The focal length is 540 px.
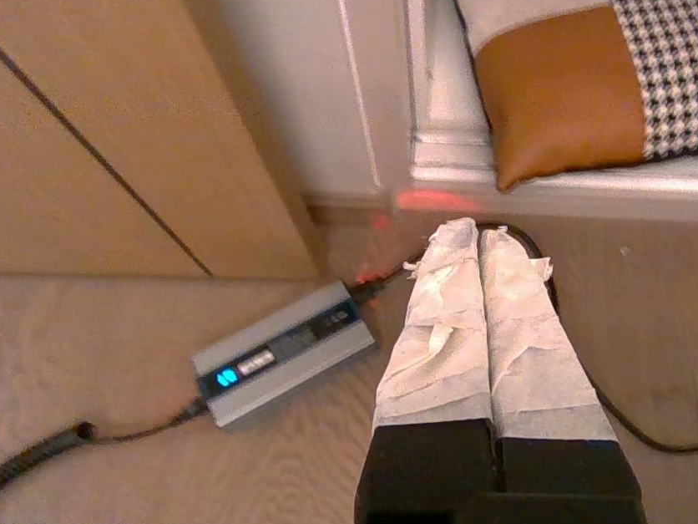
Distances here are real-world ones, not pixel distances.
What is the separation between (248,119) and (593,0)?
0.516 meters

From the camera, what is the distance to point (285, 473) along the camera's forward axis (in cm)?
70.9

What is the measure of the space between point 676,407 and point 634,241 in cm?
24.7

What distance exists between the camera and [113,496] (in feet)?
2.405

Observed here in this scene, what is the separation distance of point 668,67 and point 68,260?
0.846 meters

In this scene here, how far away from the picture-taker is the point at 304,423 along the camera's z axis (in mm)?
732

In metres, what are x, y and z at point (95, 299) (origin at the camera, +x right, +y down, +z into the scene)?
(-0.372, 0.055, 0.860)

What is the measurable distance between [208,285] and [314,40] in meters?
0.425

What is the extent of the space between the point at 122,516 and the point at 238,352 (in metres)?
0.247

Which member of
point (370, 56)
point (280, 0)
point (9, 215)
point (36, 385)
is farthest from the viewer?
point (36, 385)

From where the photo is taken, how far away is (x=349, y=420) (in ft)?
2.374

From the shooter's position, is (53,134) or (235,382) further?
(235,382)

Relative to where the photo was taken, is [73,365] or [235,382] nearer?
[235,382]

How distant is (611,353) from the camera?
2.308ft

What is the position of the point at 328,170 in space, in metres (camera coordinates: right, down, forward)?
(-0.026, -0.126, 0.753)

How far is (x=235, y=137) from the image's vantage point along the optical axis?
19.86 inches

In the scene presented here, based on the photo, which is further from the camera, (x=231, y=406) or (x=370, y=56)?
(x=231, y=406)

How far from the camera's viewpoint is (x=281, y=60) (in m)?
0.576

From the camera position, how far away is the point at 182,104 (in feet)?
1.547

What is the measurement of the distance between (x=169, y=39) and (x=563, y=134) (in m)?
0.463

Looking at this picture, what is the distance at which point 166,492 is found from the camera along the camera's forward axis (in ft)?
2.377

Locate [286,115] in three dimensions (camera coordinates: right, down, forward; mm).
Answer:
(-71, -174, 657)

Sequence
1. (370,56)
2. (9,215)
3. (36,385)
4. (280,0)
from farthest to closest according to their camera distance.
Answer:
(36,385) > (9,215) > (370,56) > (280,0)
